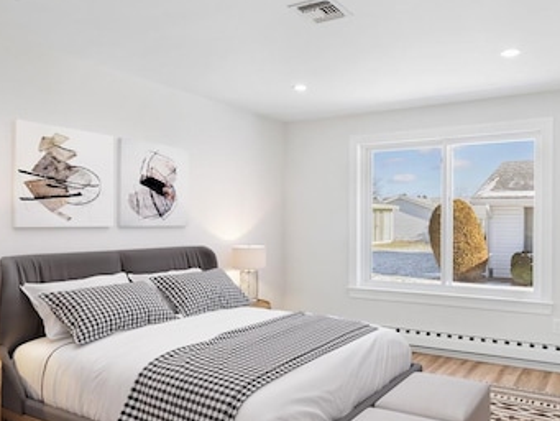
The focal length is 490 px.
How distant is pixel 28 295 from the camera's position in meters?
3.20

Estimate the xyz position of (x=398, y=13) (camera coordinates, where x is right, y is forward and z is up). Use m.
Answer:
(0.66, 2.63, 1.07)

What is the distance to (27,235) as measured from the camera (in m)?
3.46

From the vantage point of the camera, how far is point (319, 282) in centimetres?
532

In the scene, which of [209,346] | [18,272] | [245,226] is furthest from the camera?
[245,226]

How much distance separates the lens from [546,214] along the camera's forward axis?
3949 millimetres

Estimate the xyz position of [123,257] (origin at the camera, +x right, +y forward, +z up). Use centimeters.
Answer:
(-115, 387, -36)

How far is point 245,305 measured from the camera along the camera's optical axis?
3989 millimetres

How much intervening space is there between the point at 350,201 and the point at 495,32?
102 inches

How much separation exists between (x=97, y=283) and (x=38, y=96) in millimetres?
1310

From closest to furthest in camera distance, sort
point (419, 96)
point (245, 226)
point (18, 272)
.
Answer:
point (18, 272)
point (419, 96)
point (245, 226)

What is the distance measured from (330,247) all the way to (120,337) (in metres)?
2.73

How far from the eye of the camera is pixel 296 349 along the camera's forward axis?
2.67 m

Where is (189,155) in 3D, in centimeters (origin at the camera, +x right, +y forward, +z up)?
(-77, 449, 48)

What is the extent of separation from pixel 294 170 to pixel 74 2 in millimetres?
3106

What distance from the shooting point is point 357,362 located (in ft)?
8.53

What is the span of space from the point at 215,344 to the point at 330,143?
3.03 meters

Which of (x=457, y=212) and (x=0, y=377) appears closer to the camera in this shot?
(x=0, y=377)

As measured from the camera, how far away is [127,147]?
13.1 ft

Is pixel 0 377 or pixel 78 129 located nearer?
pixel 0 377

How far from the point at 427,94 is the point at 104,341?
3.17 meters

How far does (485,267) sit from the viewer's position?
438 centimetres
